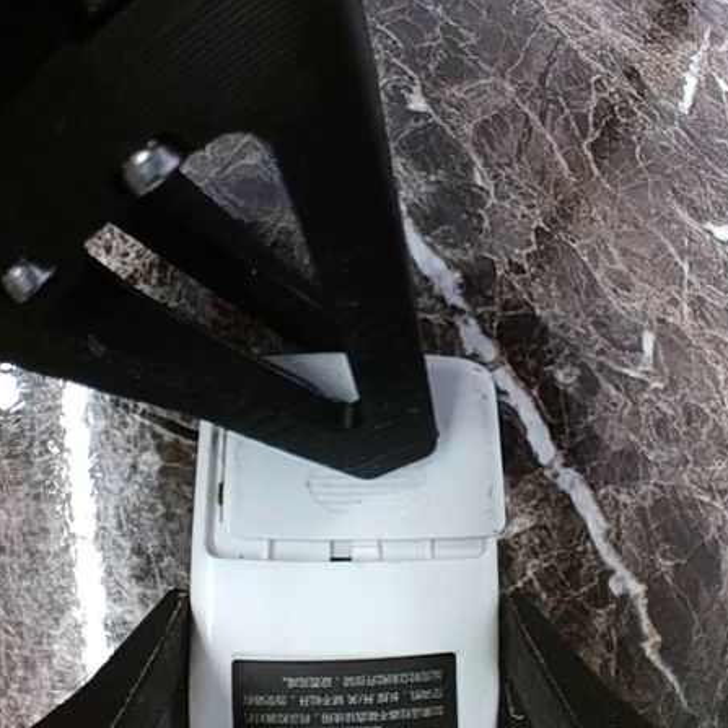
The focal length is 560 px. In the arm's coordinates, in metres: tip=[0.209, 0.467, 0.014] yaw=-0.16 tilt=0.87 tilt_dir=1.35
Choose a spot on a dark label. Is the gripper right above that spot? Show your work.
Dark label: pixel (388, 691)
Spot straight below the gripper: (348, 621)
Gap right in the picture ~ 0.005 m
Gap up in the picture ~ -0.011 m
Picture right, in the arm's axes = (cos(yaw), sin(yaw)) = (cos(-0.16), sin(-0.16)) = (0.987, -0.159)
Picture up, in the arm's axes = (-sin(yaw), cos(yaw)) = (0.159, 0.987)
Move = gap right * picture right + gap up * picture up = 0.005 * (0.987, -0.159) + (-0.011) * (0.159, 0.987) = (0.003, -0.012) m
Target = tip + move = (0.209, 0.467) + (0.003, -0.012) = (0.212, 0.455) m
Length of the move = sqrt(0.003**2 + (-0.012)**2) = 0.012 m
Lined up (within 0.02 m)? 0.012 < 0.02, so yes
